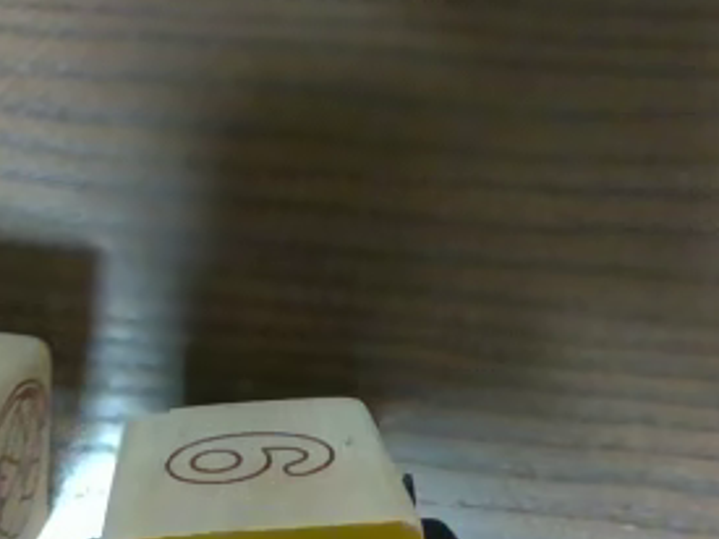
Work out how far the point at (69, 242) is from the camera's viewpoint.
A: 21.9 cm
B: 11.4 cm
Answer: B
What's the camera depth reading for the point at (626, 202)?
A: 7.3 cm
B: 4.5 cm
C: 19.5 cm
D: 12.0 cm
Answer: D
How far off is the point at (265, 56) from whoever took this picture?
A: 11.3 cm
B: 33.7 cm
C: 19.5 cm
Answer: A
From the camera, how far is the point at (325, 129)?
A: 11.5 cm
B: 103.4 cm
C: 23.9 cm
D: 49.7 cm
Answer: A
distance from camera to the point at (40, 24)?
A: 11.0 cm
B: 5.6 cm
Answer: A
